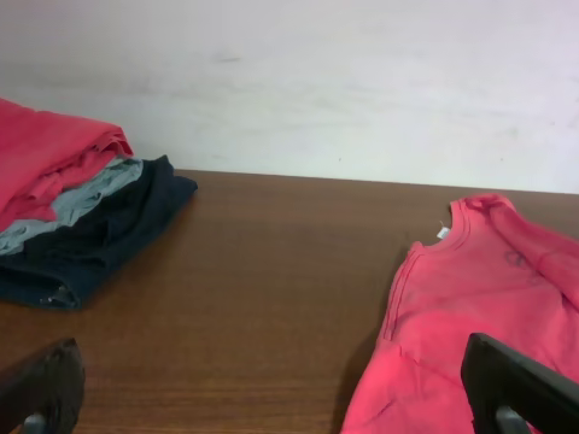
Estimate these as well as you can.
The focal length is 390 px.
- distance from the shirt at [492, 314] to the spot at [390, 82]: 13.9 inches
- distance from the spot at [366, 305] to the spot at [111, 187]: 11.9 inches
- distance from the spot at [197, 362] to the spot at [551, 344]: 12.0 inches
